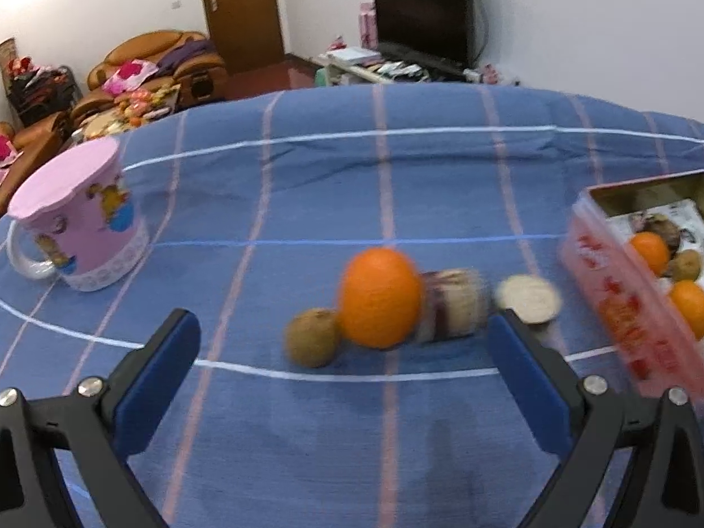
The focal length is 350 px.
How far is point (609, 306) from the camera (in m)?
0.14
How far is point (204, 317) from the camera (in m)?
0.18
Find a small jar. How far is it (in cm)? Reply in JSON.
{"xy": [451, 305], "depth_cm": 14.4}
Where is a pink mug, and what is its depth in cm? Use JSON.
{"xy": [81, 217], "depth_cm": 17.5}
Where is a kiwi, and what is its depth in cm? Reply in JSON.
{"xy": [312, 336], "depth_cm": 14.5}
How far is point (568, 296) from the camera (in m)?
0.17
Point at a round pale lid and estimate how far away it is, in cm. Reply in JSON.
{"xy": [529, 299], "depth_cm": 14.0}
